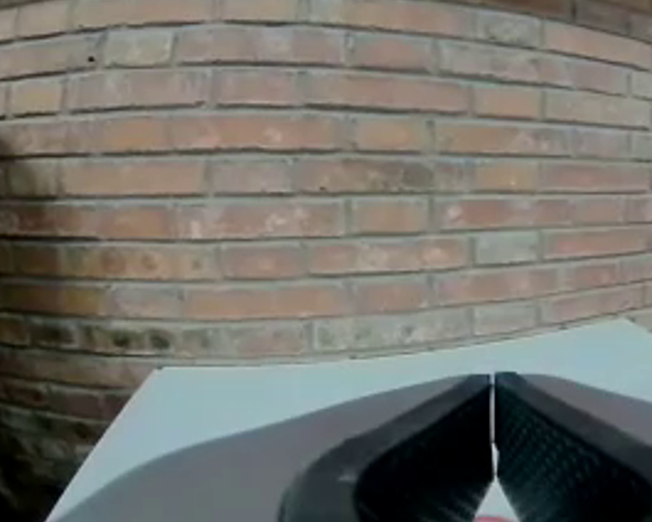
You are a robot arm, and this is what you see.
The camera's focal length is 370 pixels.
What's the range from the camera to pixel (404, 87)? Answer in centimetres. Looks like 46.1 cm.
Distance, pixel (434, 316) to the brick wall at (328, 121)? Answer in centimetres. Just about 30.9 cm.
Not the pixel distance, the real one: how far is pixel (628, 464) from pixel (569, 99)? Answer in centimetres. Estimated: 57.1 cm.
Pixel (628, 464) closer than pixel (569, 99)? yes
